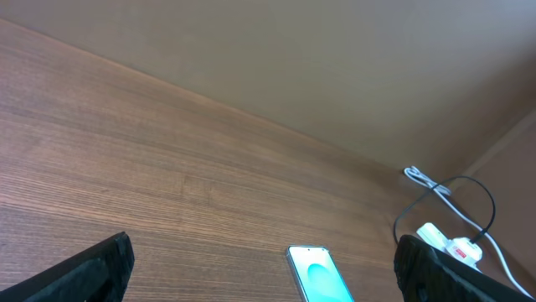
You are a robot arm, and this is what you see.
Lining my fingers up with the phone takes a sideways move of 0.07 metres right.
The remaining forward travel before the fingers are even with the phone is 0.15 metres.
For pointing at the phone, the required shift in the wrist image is down.
